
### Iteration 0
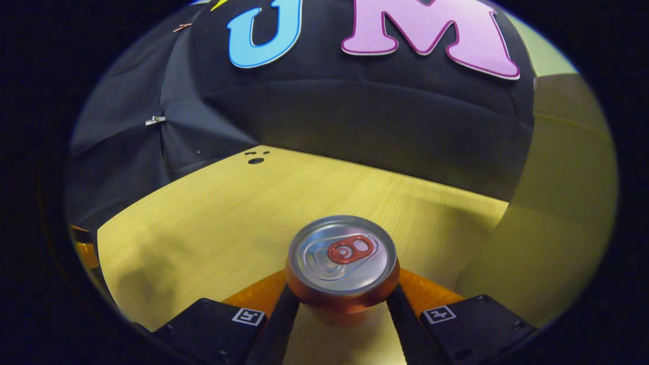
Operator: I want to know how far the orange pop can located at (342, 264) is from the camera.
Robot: 0.082 metres
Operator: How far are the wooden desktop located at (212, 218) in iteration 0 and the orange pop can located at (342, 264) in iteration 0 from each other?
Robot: 0.346 metres
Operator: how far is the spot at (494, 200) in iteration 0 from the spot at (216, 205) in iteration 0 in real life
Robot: 0.723 metres

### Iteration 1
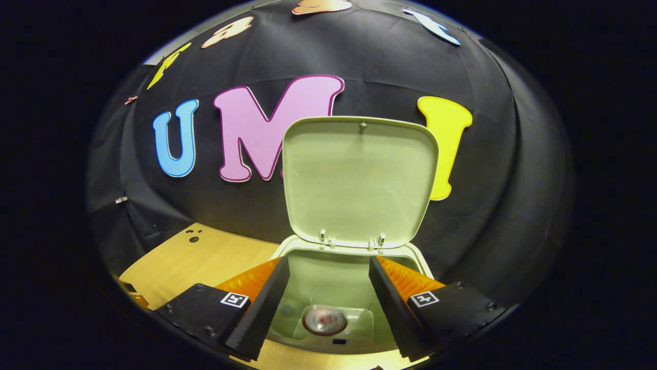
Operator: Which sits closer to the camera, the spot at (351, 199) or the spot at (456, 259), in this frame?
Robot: the spot at (351, 199)
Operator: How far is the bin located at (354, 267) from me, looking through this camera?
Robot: 0.270 metres
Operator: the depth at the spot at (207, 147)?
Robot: 0.390 metres
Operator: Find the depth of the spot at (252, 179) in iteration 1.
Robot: 0.436 metres
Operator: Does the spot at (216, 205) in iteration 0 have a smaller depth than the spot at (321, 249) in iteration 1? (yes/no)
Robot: no
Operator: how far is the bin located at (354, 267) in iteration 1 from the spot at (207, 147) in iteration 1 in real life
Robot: 0.539 metres
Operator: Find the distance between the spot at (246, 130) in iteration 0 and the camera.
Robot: 0.693 metres
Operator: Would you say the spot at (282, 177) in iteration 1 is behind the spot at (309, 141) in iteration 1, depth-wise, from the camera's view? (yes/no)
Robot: yes
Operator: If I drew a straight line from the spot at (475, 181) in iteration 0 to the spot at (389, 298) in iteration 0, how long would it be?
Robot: 0.452 metres
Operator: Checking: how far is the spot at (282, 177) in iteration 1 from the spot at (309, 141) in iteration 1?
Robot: 0.255 metres
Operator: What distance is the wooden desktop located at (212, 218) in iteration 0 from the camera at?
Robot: 0.329 metres
